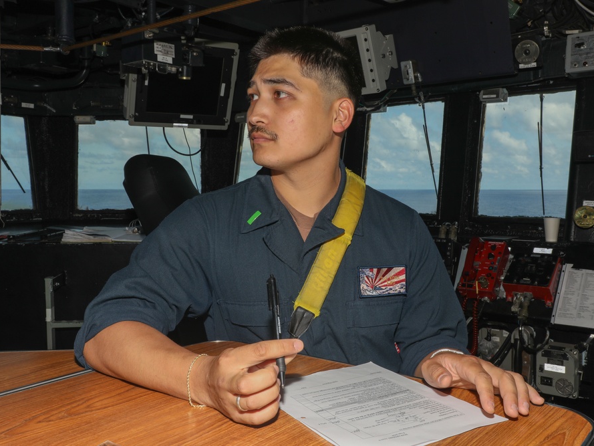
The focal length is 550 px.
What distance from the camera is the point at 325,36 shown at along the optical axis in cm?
171

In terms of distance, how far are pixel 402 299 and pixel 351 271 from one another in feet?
0.51

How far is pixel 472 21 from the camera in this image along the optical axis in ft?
10.5

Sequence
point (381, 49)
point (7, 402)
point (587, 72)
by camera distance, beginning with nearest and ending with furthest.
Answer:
1. point (7, 402)
2. point (587, 72)
3. point (381, 49)

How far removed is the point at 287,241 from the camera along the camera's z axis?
4.74ft

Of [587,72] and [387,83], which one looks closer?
[587,72]

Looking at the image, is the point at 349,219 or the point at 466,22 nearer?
the point at 349,219

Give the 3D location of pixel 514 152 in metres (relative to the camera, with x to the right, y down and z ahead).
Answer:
(1.43, -0.46, 3.57)

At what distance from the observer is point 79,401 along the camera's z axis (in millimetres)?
929

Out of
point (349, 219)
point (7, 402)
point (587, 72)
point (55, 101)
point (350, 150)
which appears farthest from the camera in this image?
point (55, 101)

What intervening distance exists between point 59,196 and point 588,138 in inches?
171

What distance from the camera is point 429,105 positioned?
391 centimetres

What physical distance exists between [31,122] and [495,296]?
421cm

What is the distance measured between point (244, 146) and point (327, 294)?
150 inches

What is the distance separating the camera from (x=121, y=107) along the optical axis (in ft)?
16.2

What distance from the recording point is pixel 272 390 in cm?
80

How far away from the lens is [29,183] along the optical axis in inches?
197

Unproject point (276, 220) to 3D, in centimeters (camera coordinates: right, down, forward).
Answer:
(-5, -1, 146)

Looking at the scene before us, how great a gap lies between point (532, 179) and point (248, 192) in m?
2.55

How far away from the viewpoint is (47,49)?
315 centimetres

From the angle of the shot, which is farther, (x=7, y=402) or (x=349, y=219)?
(x=349, y=219)

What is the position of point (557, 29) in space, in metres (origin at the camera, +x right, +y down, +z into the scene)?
(1.51, -1.12, 3.15)

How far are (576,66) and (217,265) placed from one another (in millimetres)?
2571
